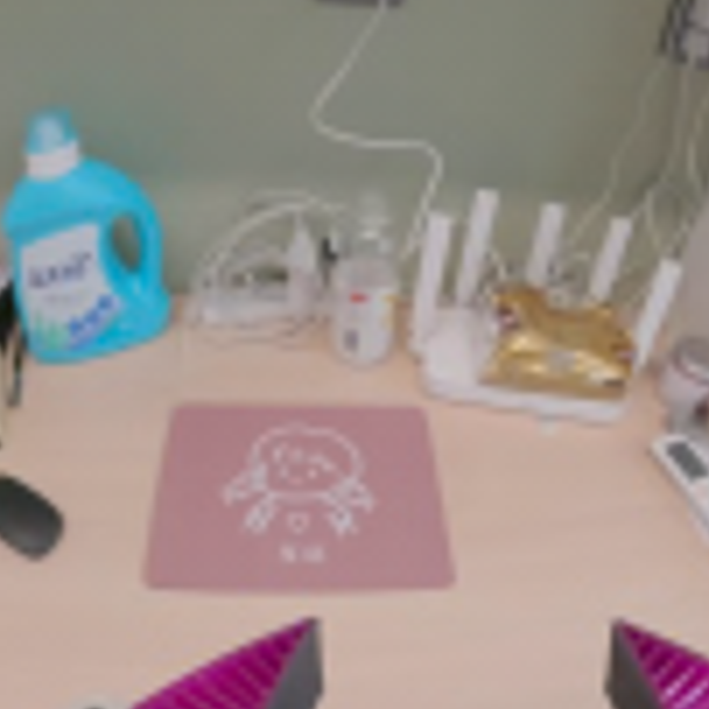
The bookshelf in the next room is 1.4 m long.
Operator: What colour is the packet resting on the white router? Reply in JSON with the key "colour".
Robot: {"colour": "gold"}
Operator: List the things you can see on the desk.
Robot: There is a large bottle with a handle, a clear bottle, a router with a shiny packet on it, a mouse, a mat and some cables.
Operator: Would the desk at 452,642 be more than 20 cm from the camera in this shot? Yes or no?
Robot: Yes
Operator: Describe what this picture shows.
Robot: A blurry view from a gripper looks over a light wooden desk with household items along a green wall and a mat with a cartoon drawing in the middle.
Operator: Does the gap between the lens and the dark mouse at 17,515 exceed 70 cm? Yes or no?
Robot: No
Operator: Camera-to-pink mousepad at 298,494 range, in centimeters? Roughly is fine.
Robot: 54 cm
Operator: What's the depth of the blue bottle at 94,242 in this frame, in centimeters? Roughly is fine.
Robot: 59 cm
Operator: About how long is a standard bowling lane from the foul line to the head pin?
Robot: It is about 18.3 metres, or 60 feet, long.
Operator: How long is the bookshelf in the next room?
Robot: 1.4 m
